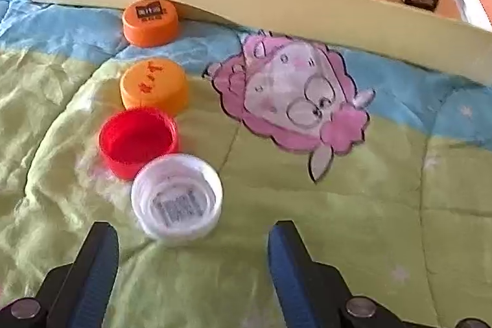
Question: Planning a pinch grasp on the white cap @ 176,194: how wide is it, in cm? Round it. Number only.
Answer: 3

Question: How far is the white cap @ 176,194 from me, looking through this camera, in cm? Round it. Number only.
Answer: 14

